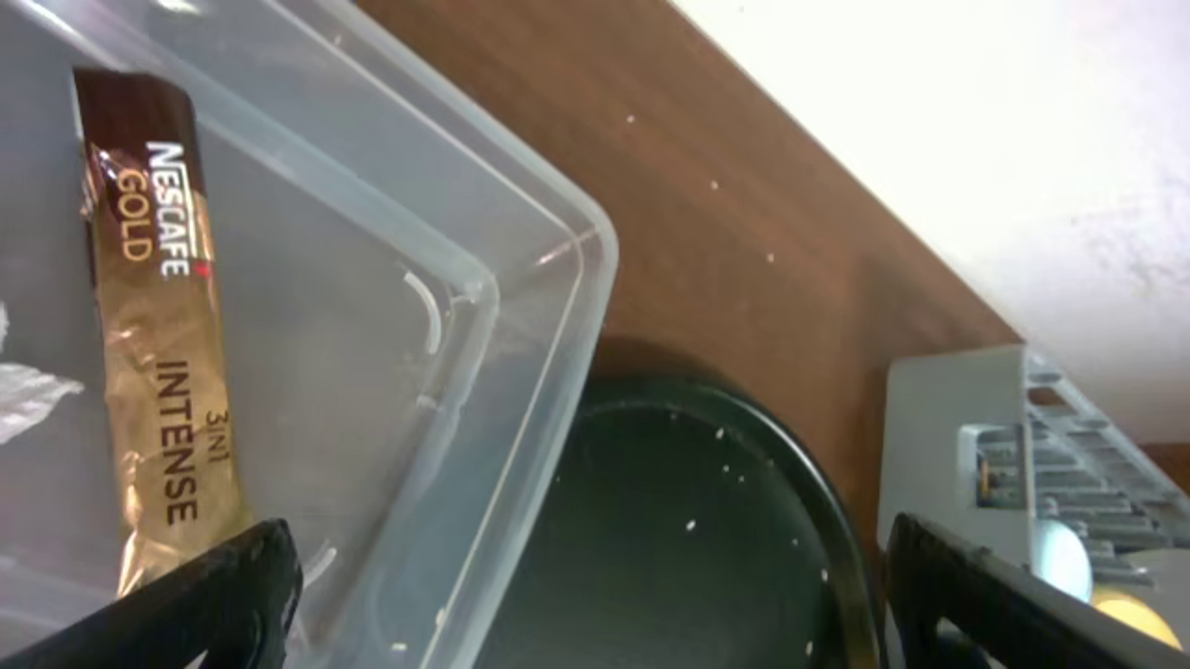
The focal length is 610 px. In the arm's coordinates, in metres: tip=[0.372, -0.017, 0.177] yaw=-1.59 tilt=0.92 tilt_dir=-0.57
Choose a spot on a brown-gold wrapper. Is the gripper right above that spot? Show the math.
Brown-gold wrapper: pixel (183, 502)
Going straight down, the gripper lands at: (330, 527)
Offset right in the image ~ -0.051 m
Offset up in the image ~ 0.008 m
Image right, in the arm's axes = (cos(yaw), sin(yaw)) = (cos(-1.59), sin(-1.59)) = (-0.019, -1.000)
Image up, in the arm's axes = (-sin(yaw), cos(yaw)) = (1.000, -0.019)
Move = offset right * image right + offset up * image up = -0.051 * (-0.019, -1.000) + 0.008 * (1.000, -0.019) = (0.009, 0.051) m
New position = tip + move = (0.372, -0.017) + (0.009, 0.051) = (0.381, 0.034) m
Distance to move = sqrt(0.009**2 + 0.051**2) = 0.052 m
Lined up (within 0.02 m)? 0.052 >= 0.02, so no
